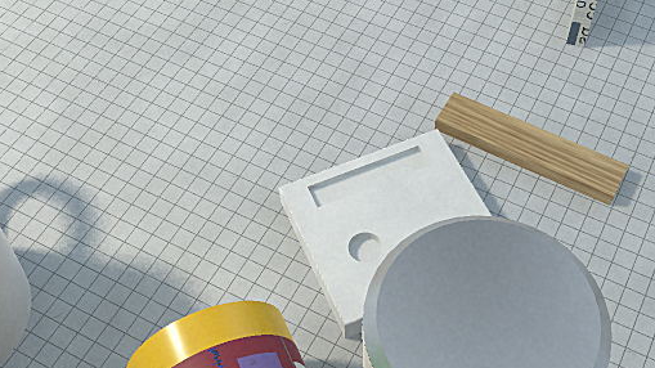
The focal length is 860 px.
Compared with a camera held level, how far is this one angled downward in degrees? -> about 56°
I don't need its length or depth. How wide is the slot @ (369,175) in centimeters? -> about 1.2 cm
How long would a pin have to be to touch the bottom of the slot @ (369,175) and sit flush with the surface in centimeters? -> about 0.4 cm
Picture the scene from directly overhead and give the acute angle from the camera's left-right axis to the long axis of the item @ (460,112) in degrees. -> about 31°
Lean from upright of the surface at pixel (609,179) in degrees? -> about 90°
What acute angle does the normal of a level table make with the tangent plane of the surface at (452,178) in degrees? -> about 90°
